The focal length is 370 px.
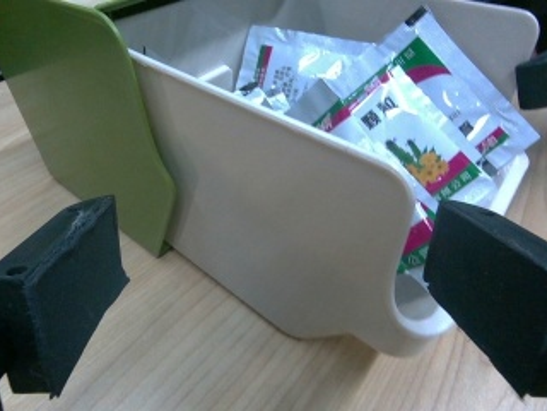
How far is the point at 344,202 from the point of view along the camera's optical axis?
10.2cm

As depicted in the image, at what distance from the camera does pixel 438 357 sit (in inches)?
6.70

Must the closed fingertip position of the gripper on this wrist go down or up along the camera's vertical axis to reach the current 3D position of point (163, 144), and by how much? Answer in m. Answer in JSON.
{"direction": "up", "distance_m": 0.030}

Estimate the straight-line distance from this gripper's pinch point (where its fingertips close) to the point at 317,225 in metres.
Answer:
0.013

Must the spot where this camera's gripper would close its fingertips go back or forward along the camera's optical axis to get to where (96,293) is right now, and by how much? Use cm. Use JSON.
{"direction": "back", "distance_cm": 3.2}

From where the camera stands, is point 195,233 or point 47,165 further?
point 47,165

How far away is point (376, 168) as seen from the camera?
8.8cm

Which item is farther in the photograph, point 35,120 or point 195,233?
point 35,120

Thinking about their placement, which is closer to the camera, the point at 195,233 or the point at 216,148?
the point at 216,148

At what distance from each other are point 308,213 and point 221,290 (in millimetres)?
94

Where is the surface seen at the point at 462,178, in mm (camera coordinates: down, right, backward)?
(-12, 81, -169)

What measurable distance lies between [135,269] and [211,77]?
0.366 feet

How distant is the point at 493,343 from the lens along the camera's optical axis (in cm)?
7.5

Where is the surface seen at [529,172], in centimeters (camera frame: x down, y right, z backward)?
(-2.3, 17.4, -27.0)

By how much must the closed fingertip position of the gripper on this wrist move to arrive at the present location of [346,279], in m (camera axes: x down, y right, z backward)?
(0.017, 0.023, -0.008)

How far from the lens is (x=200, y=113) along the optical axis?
0.117 metres

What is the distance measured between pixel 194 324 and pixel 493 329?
0.435ft

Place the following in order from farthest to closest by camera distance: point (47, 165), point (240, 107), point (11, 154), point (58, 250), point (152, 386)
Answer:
point (11, 154), point (47, 165), point (152, 386), point (240, 107), point (58, 250)

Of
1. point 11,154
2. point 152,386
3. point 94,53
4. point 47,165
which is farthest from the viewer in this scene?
point 11,154

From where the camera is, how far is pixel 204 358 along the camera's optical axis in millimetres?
163

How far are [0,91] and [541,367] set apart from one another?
447 mm

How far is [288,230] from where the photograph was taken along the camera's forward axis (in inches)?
4.94

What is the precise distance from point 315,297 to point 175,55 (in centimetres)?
12.9

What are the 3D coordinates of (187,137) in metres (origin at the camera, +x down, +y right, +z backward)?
(-0.024, -0.031, -0.129)

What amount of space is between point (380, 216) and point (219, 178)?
6.0cm

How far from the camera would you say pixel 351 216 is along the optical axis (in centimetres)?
10.3

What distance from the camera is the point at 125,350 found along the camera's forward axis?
164 millimetres
